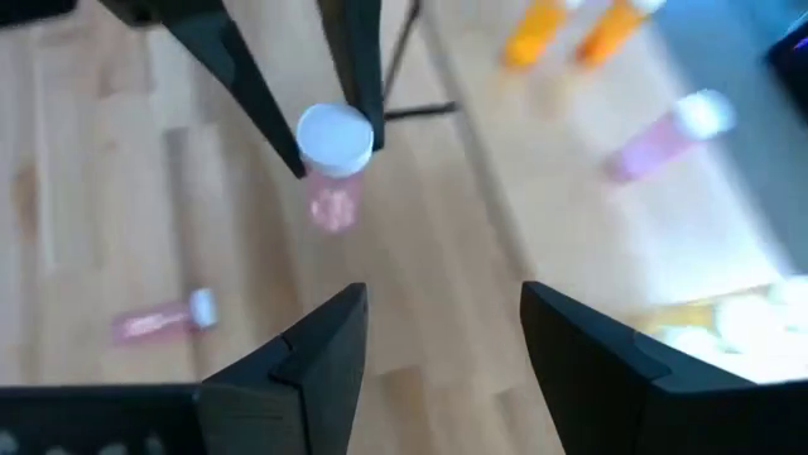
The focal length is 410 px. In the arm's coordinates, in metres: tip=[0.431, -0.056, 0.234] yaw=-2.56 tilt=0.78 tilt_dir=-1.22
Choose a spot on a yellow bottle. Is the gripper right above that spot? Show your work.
Yellow bottle: at (543, 20)
Spot straight below the gripper: (355, 365)
Error right in the picture: about 0.086 m
Error up in the picture: about 0.190 m
Picture right, in the arm's axes = (cos(yaw), sin(yaw)) = (cos(-2.56), sin(-2.56)) = (-0.836, -0.549)
Picture up, in the arm's axes = (-sin(yaw), cos(yaw)) = (0.549, -0.836)
Move = error right * picture right + error up * picture up = 0.086 * (-0.836, -0.549) + 0.190 * (0.549, -0.836) = (0.032, -0.206) m
Target = tip + move = (0.431, -0.056) + (0.032, -0.206) = (0.463, -0.262) m
Distance to move = sqrt(0.032^2 + (-0.206)^2) = 0.208 m
Lined up (within 0.02 m)? 0.208 >= 0.02, so no
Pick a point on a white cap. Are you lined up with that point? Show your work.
White cap: at (335, 130)
Spot straight below the gripper: (355, 365)
Error right in the picture: about -0.034 m
Error up in the picture: about 0.064 m
Picture right, in the arm's axes = (cos(yaw), sin(yaw)) = (cos(-2.56), sin(-2.56)) = (-0.836, -0.549)
Picture up, in the arm's axes = (-sin(yaw), cos(yaw)) = (0.549, -0.836)
Move = error right * picture right + error up * picture up = -0.034 * (-0.836, -0.549) + 0.064 * (0.549, -0.836) = (0.064, -0.035) m
Target = tip + move = (0.431, -0.056) + (0.064, -0.035) = (0.495, -0.091) m
Distance to move = sqrt(0.064^2 + (-0.035)^2) = 0.073 m
Lined up (within 0.02 m)? 0.073 >= 0.02, so no
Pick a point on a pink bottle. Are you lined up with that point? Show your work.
Pink bottle: at (700, 118)
Spot straight below the gripper: (355, 365)
Error right in the picture: about 0.159 m
Error up in the picture: about 0.117 m
Picture right, in the arm's axes = (cos(yaw), sin(yaw)) = (cos(-2.56), sin(-2.56)) = (-0.836, -0.549)
Picture up, in the arm's axes = (-sin(yaw), cos(yaw)) = (0.549, -0.836)
Move = error right * picture right + error up * picture up = 0.159 * (-0.836, -0.549) + 0.117 * (0.549, -0.836) = (-0.069, -0.185) m
Target = tip + move = (0.431, -0.056) + (-0.069, -0.185) = (0.362, -0.241) m
Distance to move = sqrt((-0.069)^2 + (-0.185)^2) = 0.197 m
Lined up (within 0.02 m)? 0.197 >= 0.02, so no
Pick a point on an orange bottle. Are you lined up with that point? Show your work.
Orange bottle: at (612, 36)
Spot straight below the gripper: (355, 365)
Error right in the picture: about 0.148 m
Error up in the picture: about 0.208 m
Picture right, in the arm's axes = (cos(yaw), sin(yaw)) = (cos(-2.56), sin(-2.56)) = (-0.836, -0.549)
Picture up, in the arm's axes = (-sin(yaw), cos(yaw)) = (0.549, -0.836)
Move = error right * picture right + error up * picture up = 0.148 * (-0.836, -0.549) + 0.208 * (0.549, -0.836) = (-0.010, -0.255) m
Target = tip + move = (0.431, -0.056) + (-0.010, -0.255) = (0.421, -0.311) m
Distance to move = sqrt((-0.010)^2 + (-0.255)^2) = 0.255 m
Lined up (within 0.02 m)? 0.255 >= 0.02, so no
